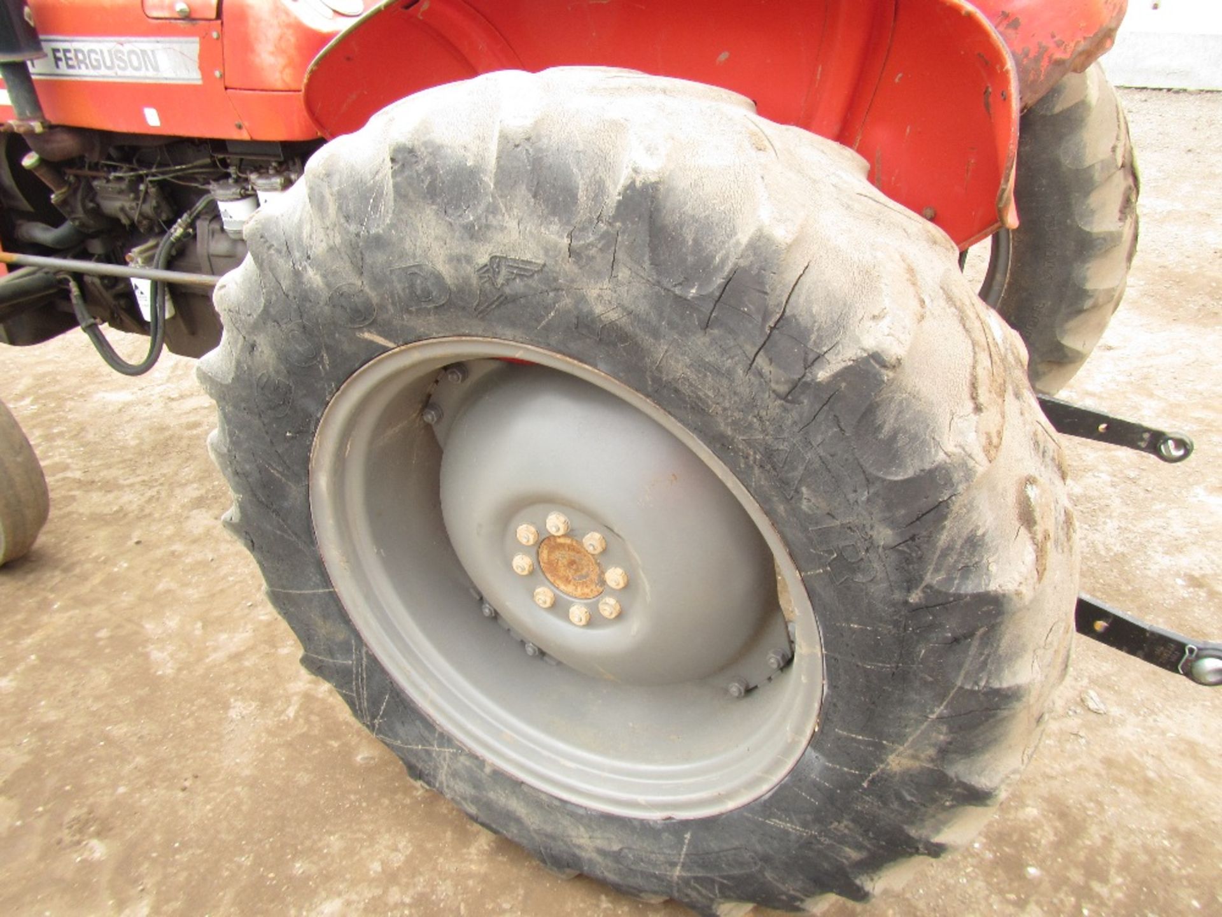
Compute the real length of the grey wheel disc. Give it in m.
approx. 0.75 meters
dist the hydraulic hose at (155, 295) to the grey wheel disc at (567, 599) (m)?
approx. 1.03 meters
how long is the wheel hub at (610, 507)
Give it in m.
approx. 0.47 meters
